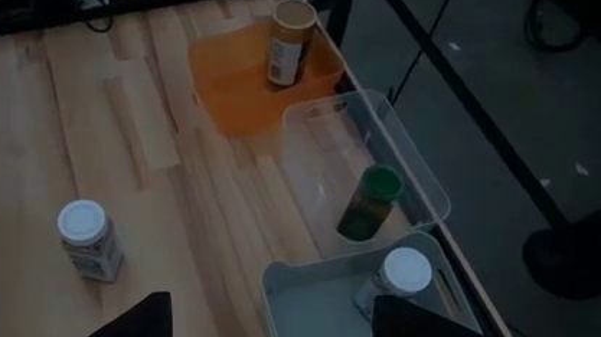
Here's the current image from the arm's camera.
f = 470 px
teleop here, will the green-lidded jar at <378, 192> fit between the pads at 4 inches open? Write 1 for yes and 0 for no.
1
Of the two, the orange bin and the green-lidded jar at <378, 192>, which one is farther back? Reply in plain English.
Measured from the camera, the farther of the orange bin and the green-lidded jar at <378, 192> is the orange bin.
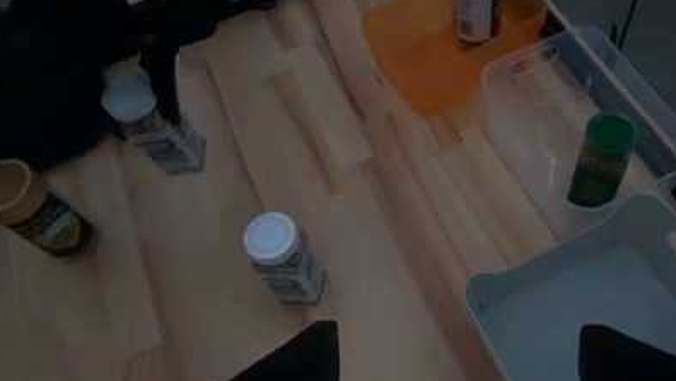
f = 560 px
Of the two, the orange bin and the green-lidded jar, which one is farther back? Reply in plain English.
Measured from the camera, the farther of the orange bin and the green-lidded jar is the orange bin.
